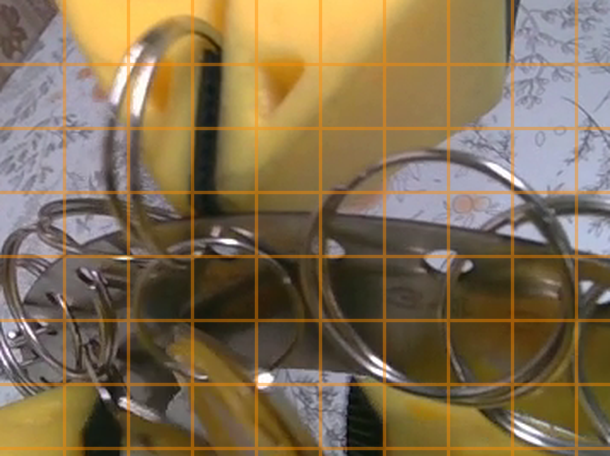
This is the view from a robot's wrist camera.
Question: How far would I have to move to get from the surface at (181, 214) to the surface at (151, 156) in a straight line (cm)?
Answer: 0.7 centimeters

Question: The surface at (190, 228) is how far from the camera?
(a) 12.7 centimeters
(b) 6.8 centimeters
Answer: b

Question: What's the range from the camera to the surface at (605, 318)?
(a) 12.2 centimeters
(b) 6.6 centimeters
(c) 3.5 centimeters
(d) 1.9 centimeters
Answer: b

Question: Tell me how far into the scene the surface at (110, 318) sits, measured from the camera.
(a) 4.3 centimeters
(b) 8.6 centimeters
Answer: b

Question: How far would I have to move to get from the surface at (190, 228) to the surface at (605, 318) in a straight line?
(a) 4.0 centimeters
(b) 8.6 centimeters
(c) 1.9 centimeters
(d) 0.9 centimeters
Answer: a

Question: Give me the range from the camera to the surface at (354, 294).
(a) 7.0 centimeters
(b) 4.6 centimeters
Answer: a

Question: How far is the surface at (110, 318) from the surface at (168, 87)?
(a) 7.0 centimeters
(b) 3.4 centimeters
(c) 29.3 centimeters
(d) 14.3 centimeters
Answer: b

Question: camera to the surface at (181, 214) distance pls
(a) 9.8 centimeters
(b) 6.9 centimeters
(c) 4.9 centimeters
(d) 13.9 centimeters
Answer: b

